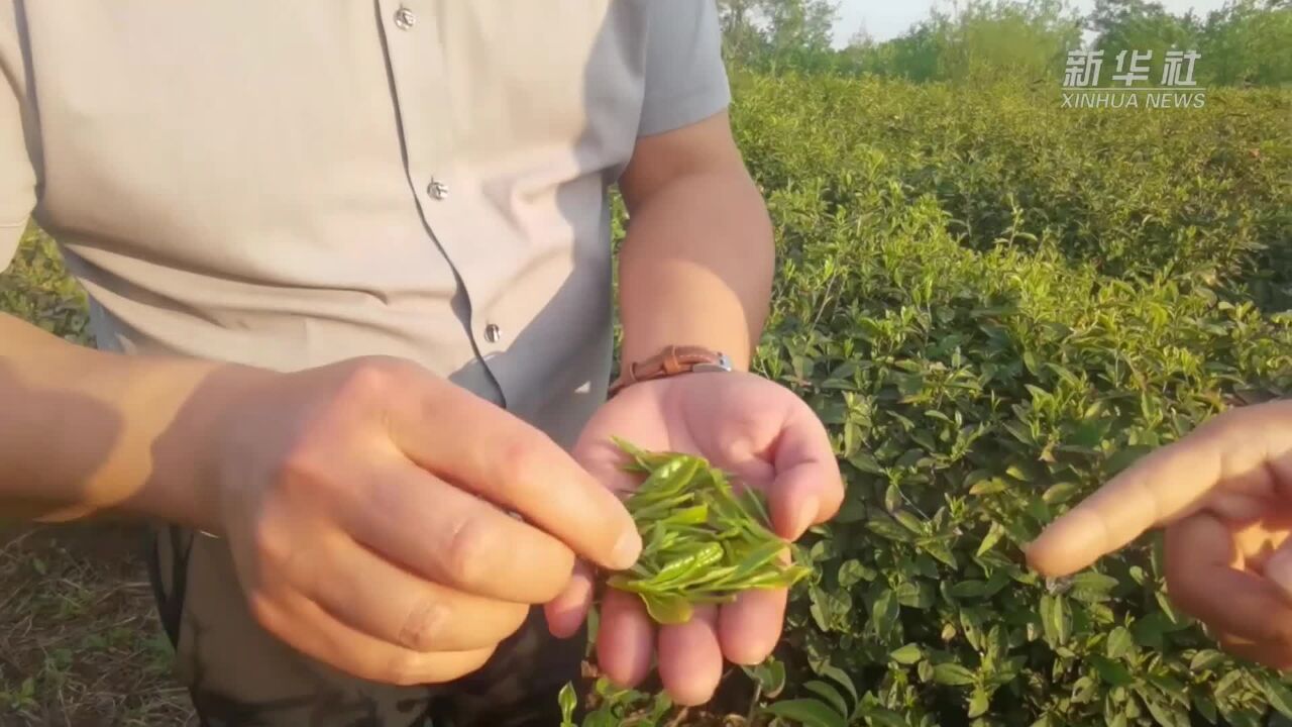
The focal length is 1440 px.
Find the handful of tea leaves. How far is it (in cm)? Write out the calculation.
Pixel: (697, 536)
Endpoints: (615, 442), (775, 588)
Apparent size = √((775 - 615)² + (588 - 442)²) = 217 px
Real size ≈ 10.1 cm
Distance = focal length · real size / apparent size = 1440 · 10.1 / 217 = 67.0 cm
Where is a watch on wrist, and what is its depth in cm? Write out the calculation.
Pixel: (670, 365)
Endpoints: (610, 385), (727, 354)
Apparent size = √((727 - 610)² + (385 - 354)²) = 121 px
Real size ≈ 6.0 cm
Distance = focal length · real size / apparent size = 1440 · 6.0 / 121 = 71.4 cm
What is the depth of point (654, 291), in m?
0.764
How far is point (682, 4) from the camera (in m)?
0.755
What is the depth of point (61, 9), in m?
0.594
